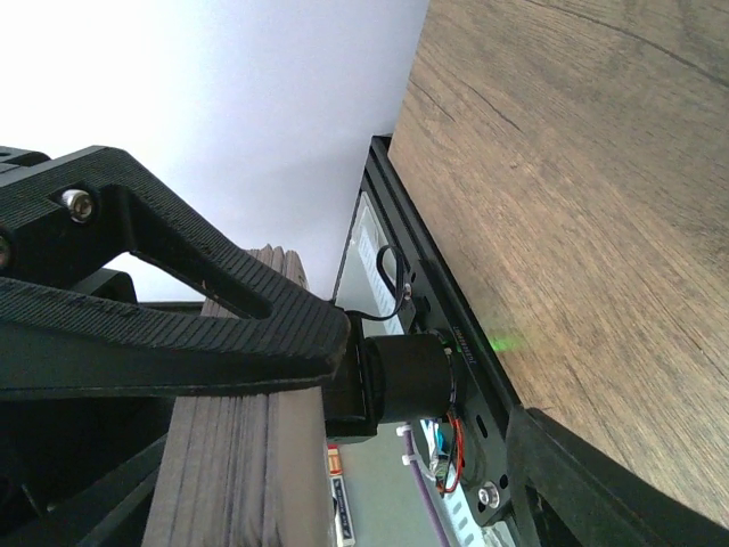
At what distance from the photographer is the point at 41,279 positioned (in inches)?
3.35

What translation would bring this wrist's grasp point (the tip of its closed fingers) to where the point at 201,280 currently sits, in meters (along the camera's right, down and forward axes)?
(-0.036, -0.033, 0.000)

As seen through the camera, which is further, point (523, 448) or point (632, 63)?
point (632, 63)

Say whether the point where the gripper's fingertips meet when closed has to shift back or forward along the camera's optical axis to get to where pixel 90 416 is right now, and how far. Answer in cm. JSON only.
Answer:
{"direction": "forward", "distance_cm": 3.1}

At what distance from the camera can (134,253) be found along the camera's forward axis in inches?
4.15

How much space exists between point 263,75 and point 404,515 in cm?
45.7

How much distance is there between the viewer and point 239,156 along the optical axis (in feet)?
1.661

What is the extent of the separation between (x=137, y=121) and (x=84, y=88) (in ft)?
0.169

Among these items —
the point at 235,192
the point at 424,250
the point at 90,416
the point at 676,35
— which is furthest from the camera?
the point at 235,192

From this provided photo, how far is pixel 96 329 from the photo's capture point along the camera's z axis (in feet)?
0.225

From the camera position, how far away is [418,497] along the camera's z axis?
1.302 feet

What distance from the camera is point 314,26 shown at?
0.429 meters

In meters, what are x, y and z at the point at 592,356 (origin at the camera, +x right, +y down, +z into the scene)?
(0.112, 0.040, 0.214)

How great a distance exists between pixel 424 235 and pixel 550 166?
0.162 m

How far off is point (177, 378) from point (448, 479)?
29.2 cm

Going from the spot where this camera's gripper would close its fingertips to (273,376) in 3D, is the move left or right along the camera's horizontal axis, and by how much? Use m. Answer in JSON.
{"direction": "left", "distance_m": 0.017}

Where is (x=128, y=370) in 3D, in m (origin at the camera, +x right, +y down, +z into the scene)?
(-0.038, 0.016, 0.071)

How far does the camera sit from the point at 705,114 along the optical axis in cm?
16.4

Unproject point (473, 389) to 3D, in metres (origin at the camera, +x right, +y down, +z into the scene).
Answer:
(0.074, 0.077, 0.295)

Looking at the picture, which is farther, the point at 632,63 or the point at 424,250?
the point at 424,250

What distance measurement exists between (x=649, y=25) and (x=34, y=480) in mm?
268

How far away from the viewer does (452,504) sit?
13.29 inches

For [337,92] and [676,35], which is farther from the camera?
[337,92]

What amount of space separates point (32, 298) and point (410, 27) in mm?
469

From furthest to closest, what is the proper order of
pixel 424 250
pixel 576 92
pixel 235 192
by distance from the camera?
1. pixel 235 192
2. pixel 424 250
3. pixel 576 92

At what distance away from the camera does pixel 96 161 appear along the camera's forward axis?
0.331ft

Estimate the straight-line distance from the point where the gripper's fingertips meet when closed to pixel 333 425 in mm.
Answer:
184
